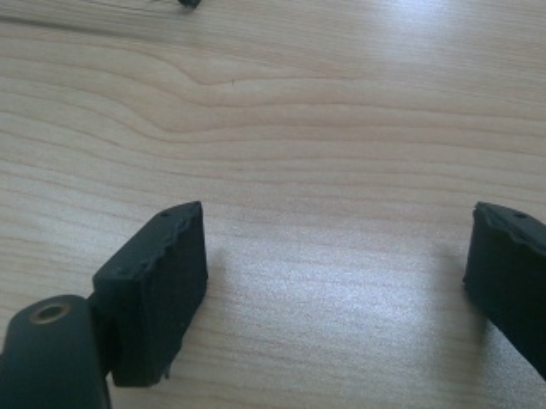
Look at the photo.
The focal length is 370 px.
[request] Say whether the point at x=369, y=108 is located less than 4 inches from the camera that shot this. Return a boolean.
[reply] false
[request] Compare the depth of the point at x=359, y=33 and the point at x=149, y=147. Which is farther?
[reply] the point at x=359, y=33
[request] How far are the point at x=359, y=33 and the point at x=94, y=63 from each other (inches)?
[reply] 4.3 inches
